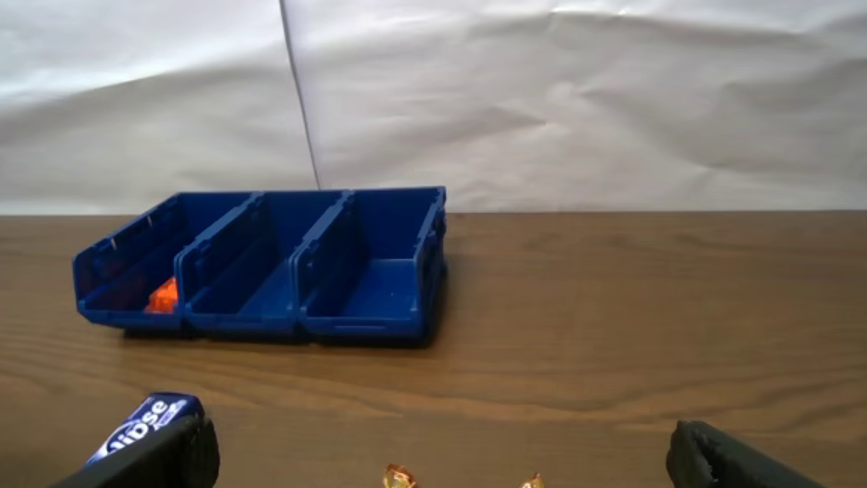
Compared with the jaws, the blue three-compartment tray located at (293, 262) is off to the left.
The distance separating the blue pack located at (168, 406) from the fingertips is 11.4 inches.
The approach-axis offset between the TCP and the blue three-compartment tray is 9.9 inches.
